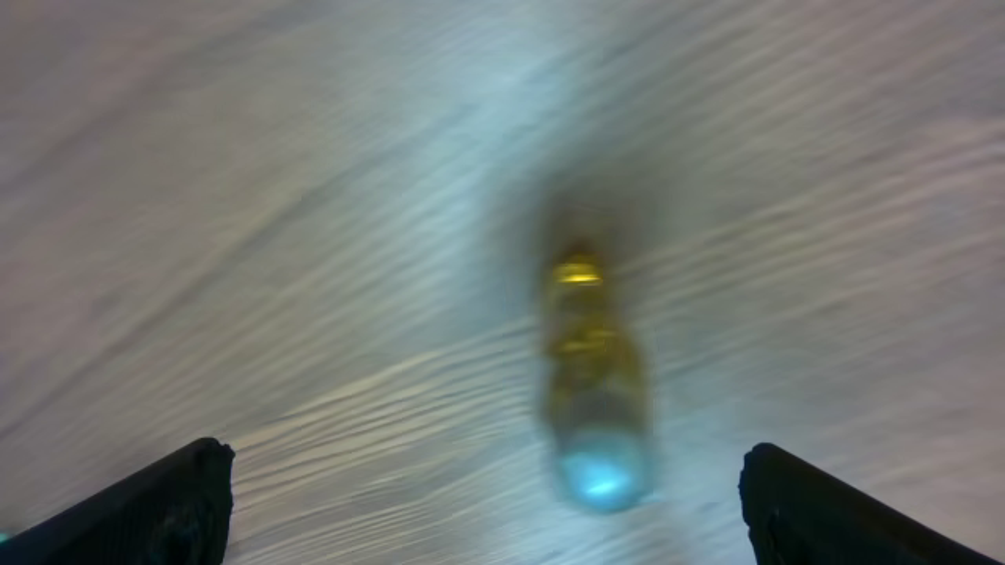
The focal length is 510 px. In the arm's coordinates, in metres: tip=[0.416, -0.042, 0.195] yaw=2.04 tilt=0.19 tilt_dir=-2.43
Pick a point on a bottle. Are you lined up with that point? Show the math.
Bottle: at (599, 399)
Spot straight below the gripper: (516, 253)
Offset right in the picture ≈ 0.039 m
Offset up in the picture ≈ -0.050 m
Picture right, in the arm's axes = (cos(yaw), sin(yaw)) = (cos(2.04), sin(2.04)) = (-0.452, 0.892)
Picture up, in the arm's axes = (-sin(yaw), cos(yaw)) = (-0.892, -0.452)
Move = offset right × picture right + offset up × picture up = 0.039 × (-0.452, 0.892) + (-0.050) × (-0.892, -0.452) = (0.027, 0.057) m
Goal = tip + move = (0.416, -0.042) + (0.027, 0.057) = (0.443, 0.015) m
Length of the move = √(0.027² + 0.057²) = 0.063 m
Lined up (within 0.02 m)? 0.063 ≥ 0.02, so no
